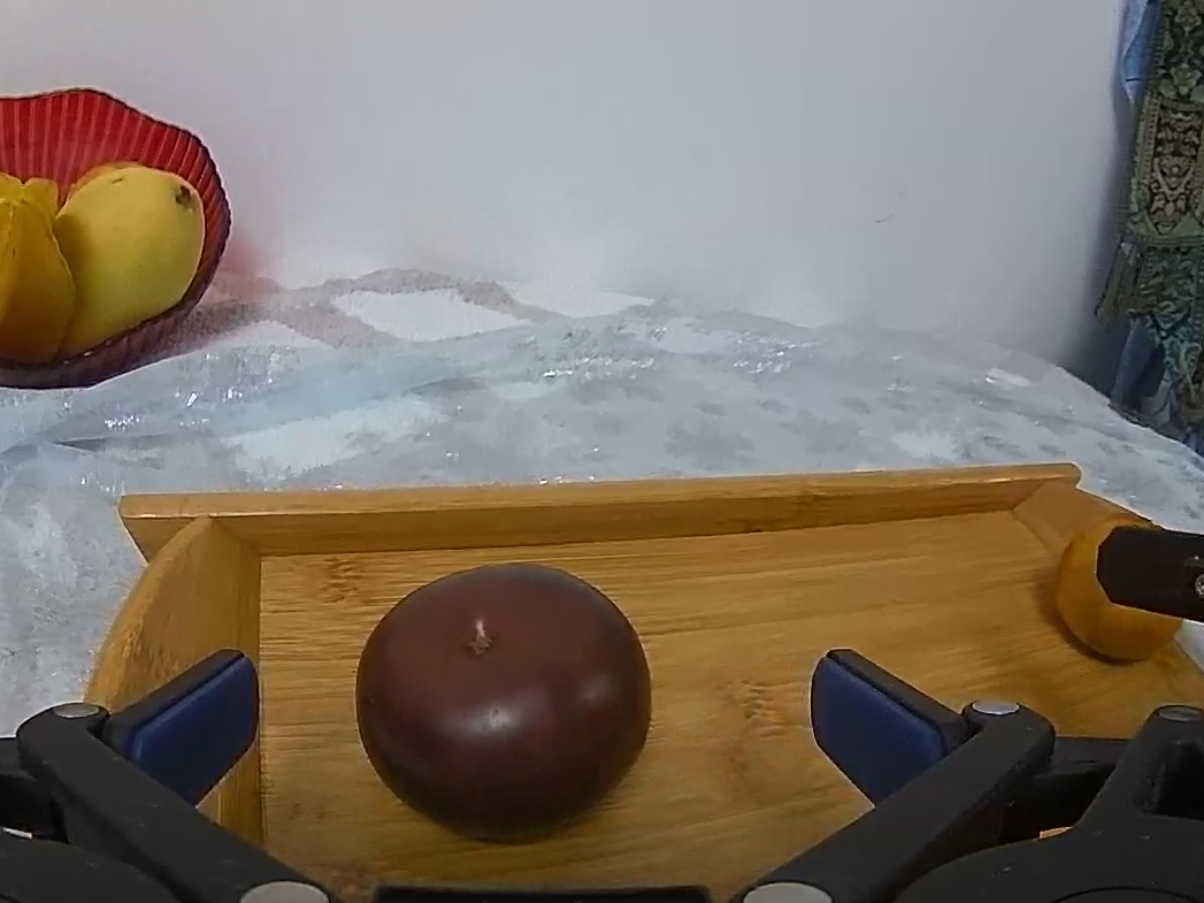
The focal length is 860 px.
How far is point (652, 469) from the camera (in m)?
0.348
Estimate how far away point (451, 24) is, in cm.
50.1
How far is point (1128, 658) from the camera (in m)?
0.243
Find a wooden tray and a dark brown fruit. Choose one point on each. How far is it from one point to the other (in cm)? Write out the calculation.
Wooden tray: pixel (776, 529), depth ≈ 29.7 cm
Dark brown fruit: pixel (503, 698), depth ≈ 16.6 cm
Gap across the image ≈ 9.4 cm
Depth gap = 29.7 − 16.6 = 13.1 cm
Straight-line distance = √(gap across the image² + depth gap²) = √(9.4² + 13.1²) = 16.1 cm
